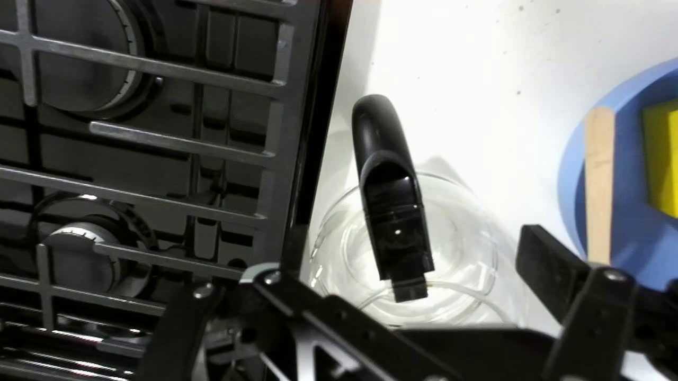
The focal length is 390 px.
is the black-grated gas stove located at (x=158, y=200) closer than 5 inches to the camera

No.

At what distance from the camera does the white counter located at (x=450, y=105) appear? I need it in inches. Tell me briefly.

The white counter located at (x=450, y=105) sits about 11.9 inches away.

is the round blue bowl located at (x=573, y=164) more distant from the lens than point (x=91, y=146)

No.

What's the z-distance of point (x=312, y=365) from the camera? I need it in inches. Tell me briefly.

Depth: 3.9 inches.

